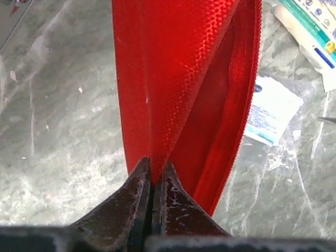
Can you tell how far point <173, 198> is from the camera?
Roughly 9.9 cm.
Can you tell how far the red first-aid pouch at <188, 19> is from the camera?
Roughly 10.9 cm.
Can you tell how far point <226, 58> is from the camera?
Roughly 15.0 cm.
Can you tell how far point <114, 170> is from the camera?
Roughly 29.7 cm.
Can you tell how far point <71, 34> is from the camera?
Roughly 26.5 cm.
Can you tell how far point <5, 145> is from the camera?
Roughly 27.1 cm.
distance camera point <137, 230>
Roughly 7.8 cm.
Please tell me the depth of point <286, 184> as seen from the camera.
Roughly 34.3 cm.
